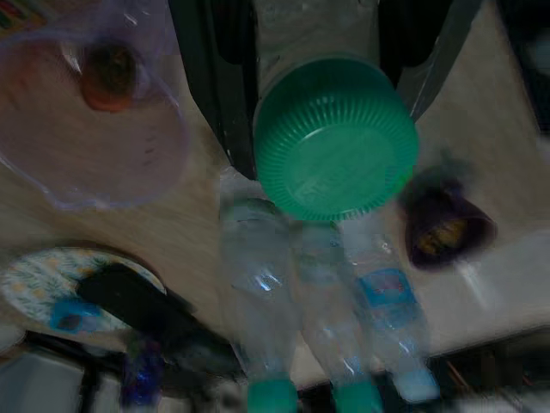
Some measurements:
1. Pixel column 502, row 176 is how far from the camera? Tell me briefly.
Around 381 mm.
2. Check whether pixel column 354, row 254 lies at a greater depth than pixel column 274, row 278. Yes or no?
yes
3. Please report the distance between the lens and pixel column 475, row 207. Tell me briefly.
Estimated at 341 mm.
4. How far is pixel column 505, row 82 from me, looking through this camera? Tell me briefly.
About 281 mm from the camera.
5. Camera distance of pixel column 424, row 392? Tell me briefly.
Estimated at 267 mm.
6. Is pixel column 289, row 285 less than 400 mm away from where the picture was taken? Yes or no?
yes
